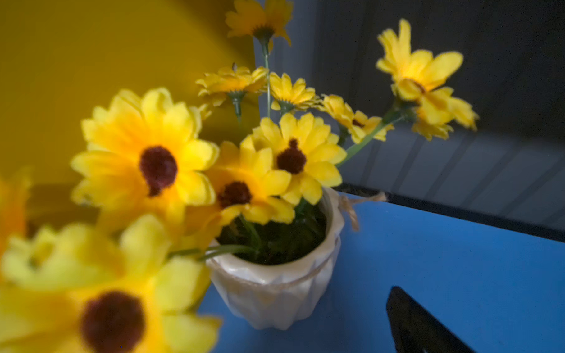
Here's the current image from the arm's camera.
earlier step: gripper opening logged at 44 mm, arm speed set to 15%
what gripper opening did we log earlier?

44 mm

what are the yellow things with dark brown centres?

They're flowers, probably artificial ones.

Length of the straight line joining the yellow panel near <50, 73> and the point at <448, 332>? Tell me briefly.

Roughly 140 mm in a straight line.

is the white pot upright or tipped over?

upright

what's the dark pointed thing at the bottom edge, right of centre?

probably a gripper fingertip

